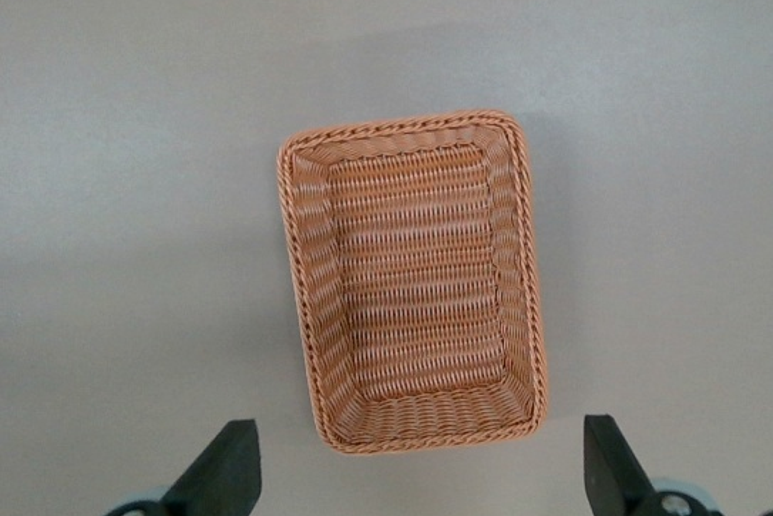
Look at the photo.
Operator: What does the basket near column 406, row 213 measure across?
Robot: Around 241 mm, I'd say.
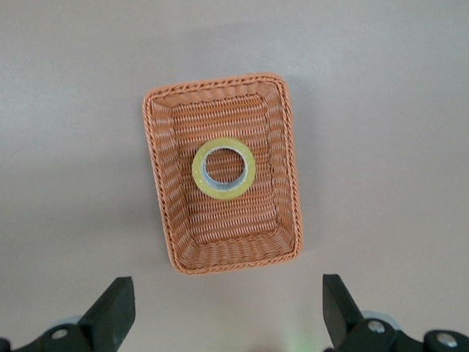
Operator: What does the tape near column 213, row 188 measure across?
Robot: Around 111 mm, I'd say.
